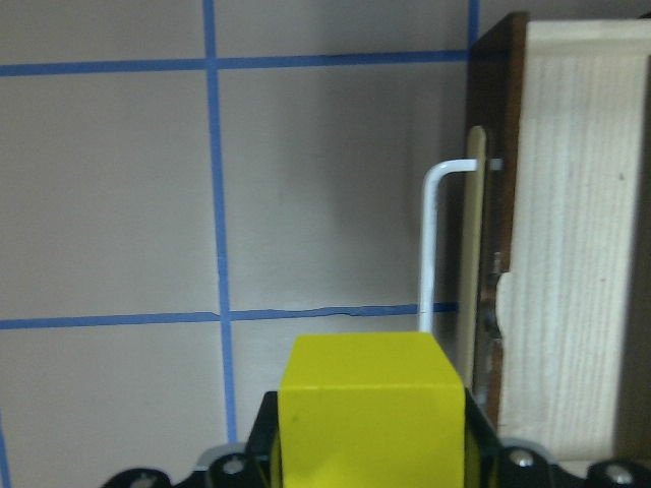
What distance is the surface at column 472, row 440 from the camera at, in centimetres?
13 centimetres.
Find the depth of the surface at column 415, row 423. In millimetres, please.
132 millimetres.
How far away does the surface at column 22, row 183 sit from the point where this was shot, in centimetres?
45 centimetres.
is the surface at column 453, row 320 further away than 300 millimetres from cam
Yes.
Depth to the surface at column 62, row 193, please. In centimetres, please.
45 centimetres.
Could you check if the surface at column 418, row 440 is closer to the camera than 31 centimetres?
Yes.
